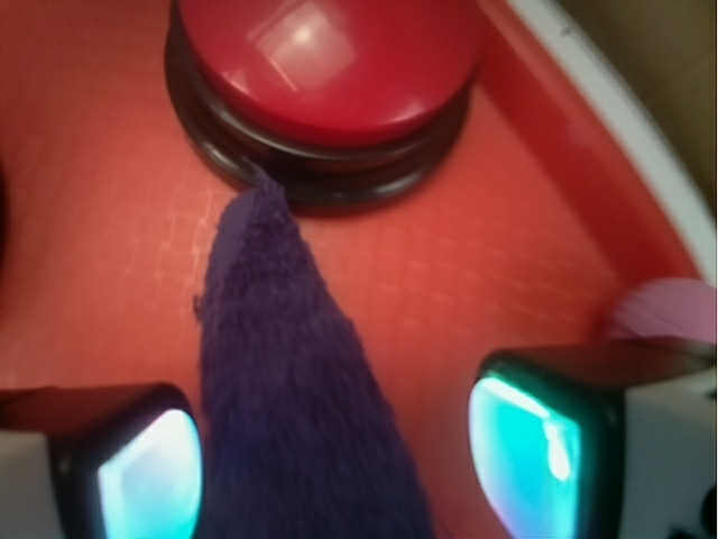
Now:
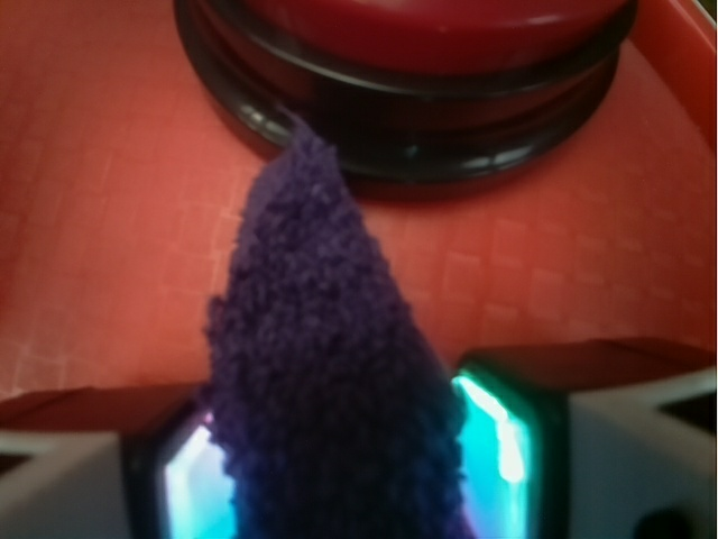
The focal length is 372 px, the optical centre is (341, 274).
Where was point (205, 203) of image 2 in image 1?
[188, 216]
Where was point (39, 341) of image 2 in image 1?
[65, 313]
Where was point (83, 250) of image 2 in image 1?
[98, 248]
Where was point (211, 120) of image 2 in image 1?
[191, 156]
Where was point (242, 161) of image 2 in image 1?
[214, 186]
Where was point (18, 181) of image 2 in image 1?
[42, 195]
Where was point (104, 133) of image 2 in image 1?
[111, 162]
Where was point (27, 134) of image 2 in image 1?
[47, 159]
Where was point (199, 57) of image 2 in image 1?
[184, 115]
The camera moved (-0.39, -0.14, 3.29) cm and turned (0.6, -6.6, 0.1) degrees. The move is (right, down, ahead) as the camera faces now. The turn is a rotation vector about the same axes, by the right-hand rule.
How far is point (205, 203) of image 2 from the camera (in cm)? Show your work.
In image 1: (188, 216)
Lens distortion: small
Without the rotation = (188, 216) rotated by (-0.6, 6.6, -0.1) degrees = (236, 222)
Parallax in x = 236 - 205 = 31 px
Pixels from centre = 236 - 341 = -105 px
Depth = (focal length * move right - pixels from centre * move ahead) / parallax = (372 * (-0.39) - (-105) * 3.29) / 31 = (-145.08 - (-345.45)) / 31 = 200.37 / 31 = 6.5 cm
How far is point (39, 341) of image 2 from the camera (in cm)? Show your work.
In image 1: (65, 313)
Lens distortion: too large to triangulate
Depth by eye: about 6.3 cm
